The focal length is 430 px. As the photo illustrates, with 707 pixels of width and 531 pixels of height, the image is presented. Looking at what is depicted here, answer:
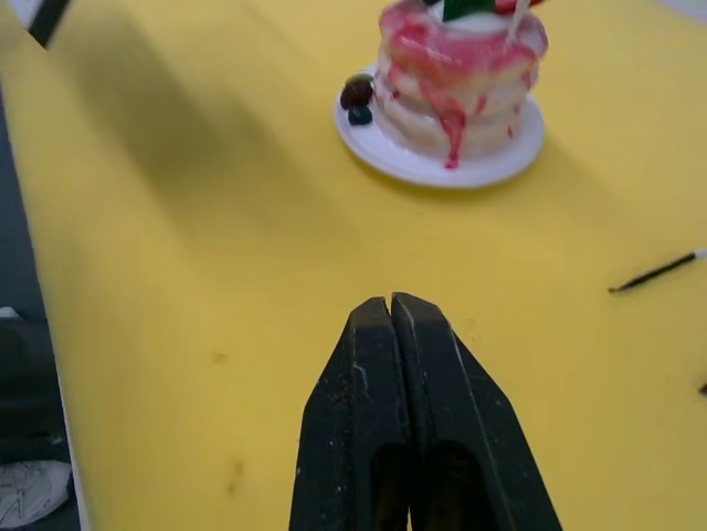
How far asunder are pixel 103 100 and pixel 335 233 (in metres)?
0.185

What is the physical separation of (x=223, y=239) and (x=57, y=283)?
0.076 m

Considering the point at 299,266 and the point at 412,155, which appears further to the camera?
the point at 412,155

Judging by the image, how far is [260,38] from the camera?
1.052 ft

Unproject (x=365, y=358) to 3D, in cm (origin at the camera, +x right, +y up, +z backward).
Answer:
(0.2, -1.5, -6.8)

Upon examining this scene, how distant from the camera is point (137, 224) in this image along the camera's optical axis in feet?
0.706

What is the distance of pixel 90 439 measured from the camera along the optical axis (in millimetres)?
157

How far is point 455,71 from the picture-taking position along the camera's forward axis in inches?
7.83

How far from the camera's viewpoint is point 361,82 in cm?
25.6

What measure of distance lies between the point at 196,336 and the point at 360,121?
148 millimetres

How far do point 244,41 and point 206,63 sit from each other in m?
0.038

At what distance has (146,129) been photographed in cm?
25.7

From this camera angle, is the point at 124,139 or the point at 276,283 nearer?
the point at 276,283

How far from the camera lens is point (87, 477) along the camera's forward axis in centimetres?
15.0

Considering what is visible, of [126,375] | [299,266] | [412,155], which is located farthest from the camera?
[412,155]

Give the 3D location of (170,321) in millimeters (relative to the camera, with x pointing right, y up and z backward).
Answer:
(-78, -24, -185)

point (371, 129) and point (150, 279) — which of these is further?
point (371, 129)

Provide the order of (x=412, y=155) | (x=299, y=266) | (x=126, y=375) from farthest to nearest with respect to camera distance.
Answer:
(x=412, y=155) > (x=299, y=266) > (x=126, y=375)

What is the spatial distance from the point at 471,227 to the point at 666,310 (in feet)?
0.310

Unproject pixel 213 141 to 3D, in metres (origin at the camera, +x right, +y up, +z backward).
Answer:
(-0.081, 0.072, -0.252)

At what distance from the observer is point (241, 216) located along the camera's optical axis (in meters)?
0.219

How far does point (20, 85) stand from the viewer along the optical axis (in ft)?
0.916

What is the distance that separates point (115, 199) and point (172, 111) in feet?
0.251
